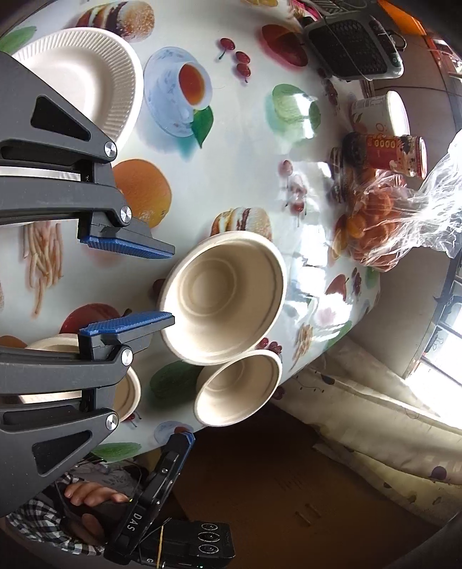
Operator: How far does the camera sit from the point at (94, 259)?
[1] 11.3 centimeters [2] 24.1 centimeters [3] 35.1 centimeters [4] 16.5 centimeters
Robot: [4] 16.5 centimeters
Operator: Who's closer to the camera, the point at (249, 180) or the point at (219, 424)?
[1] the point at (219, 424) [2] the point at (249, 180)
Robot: [2] the point at (249, 180)
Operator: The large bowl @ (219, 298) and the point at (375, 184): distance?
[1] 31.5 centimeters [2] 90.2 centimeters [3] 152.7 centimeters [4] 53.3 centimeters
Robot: [1] 31.5 centimeters
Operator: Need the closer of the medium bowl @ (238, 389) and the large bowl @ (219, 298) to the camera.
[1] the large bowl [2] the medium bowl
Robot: [1] the large bowl
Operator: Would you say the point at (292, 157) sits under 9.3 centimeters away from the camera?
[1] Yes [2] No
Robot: [2] No
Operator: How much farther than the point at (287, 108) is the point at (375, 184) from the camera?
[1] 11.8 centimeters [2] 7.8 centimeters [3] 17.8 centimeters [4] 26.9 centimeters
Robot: [2] 7.8 centimeters
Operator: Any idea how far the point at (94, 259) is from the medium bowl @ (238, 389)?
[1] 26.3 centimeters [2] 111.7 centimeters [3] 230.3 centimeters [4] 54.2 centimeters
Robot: [1] 26.3 centimeters
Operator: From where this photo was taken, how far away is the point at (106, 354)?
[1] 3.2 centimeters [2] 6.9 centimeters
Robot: [2] 6.9 centimeters
